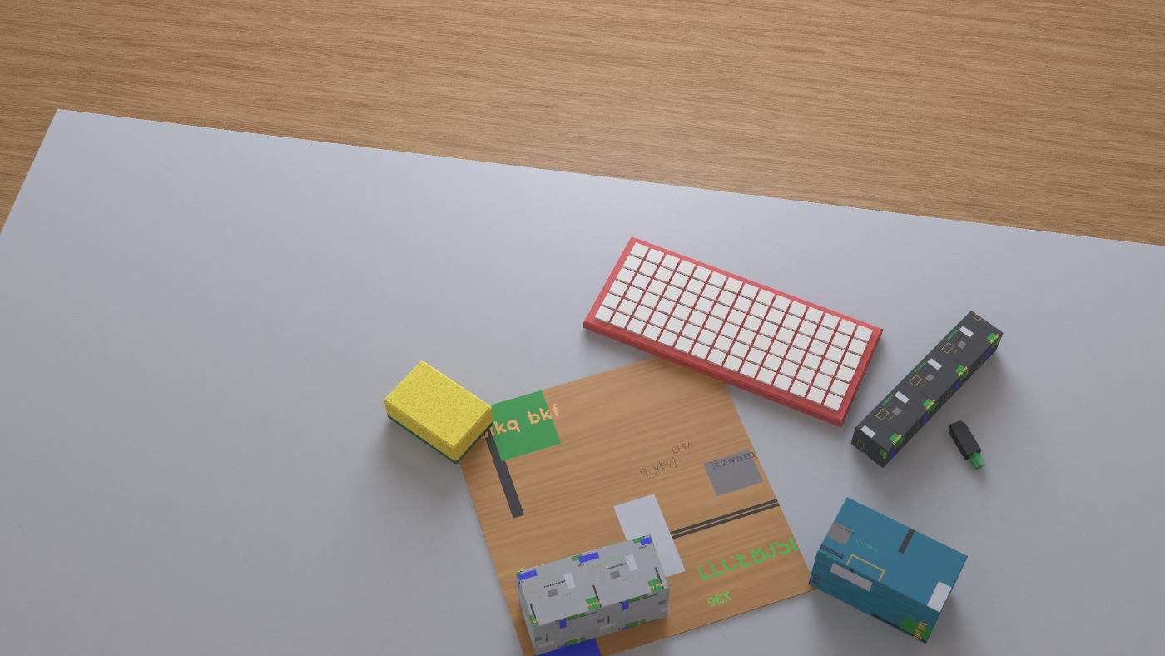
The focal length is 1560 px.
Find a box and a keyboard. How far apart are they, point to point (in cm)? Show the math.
Box: pixel (592, 593), depth ≈ 147.3 cm
Keyboard: pixel (735, 330), depth ≈ 170.0 cm
Gap in the image plane ≈ 29.3 cm
Depth gap = 170.0 - 147.3 = 22.7 cm
Distance = sqrt(gap in the image plane^2 + depth gap^2) = sqrt(29.3^2 + 22.7^2) = 37.1 cm
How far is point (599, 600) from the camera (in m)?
1.469
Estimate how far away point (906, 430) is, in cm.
160.8
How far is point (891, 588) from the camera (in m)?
1.467
